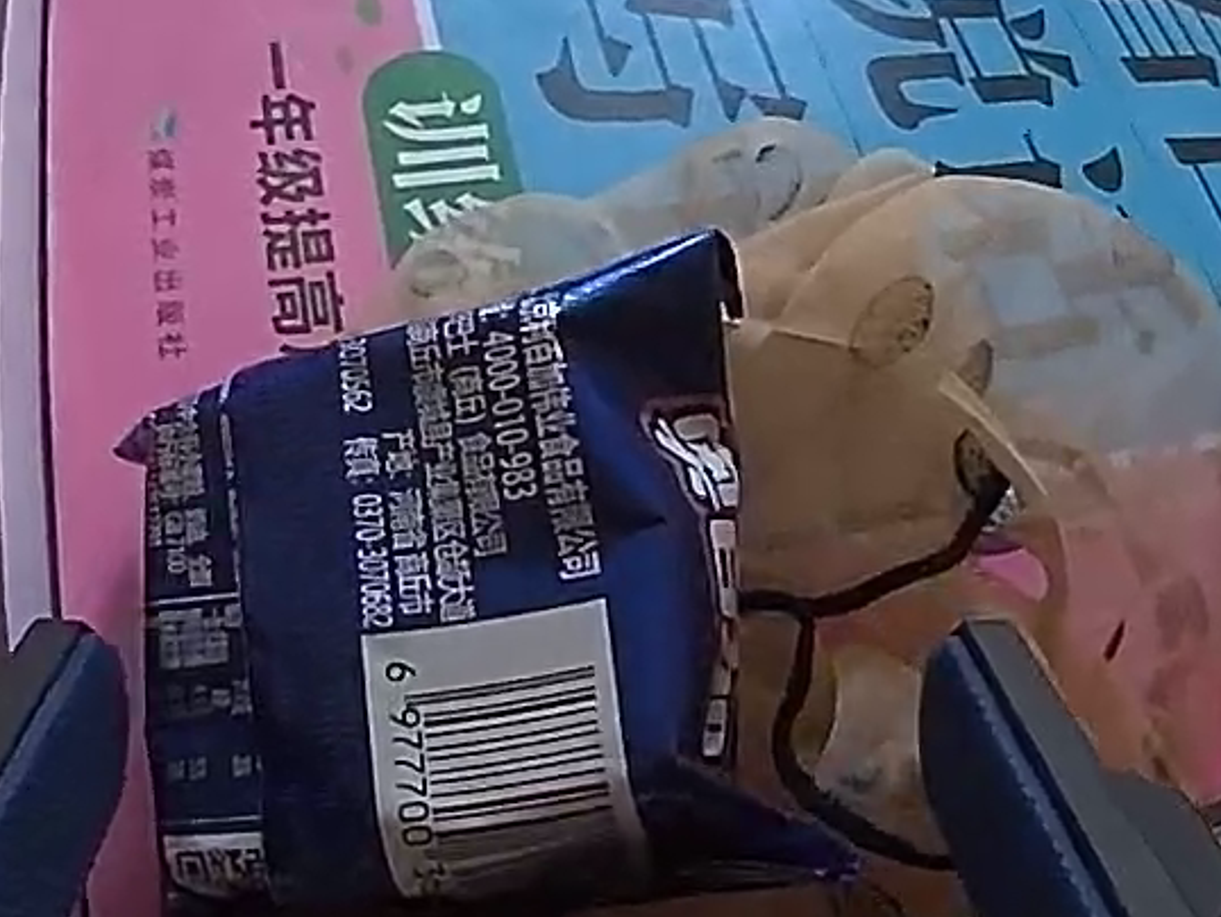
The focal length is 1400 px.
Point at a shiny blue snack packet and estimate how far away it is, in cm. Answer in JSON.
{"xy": [439, 559], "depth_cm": 12.1}
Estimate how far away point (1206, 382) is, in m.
0.144
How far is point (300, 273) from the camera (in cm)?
18.2
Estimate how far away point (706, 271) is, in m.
0.129
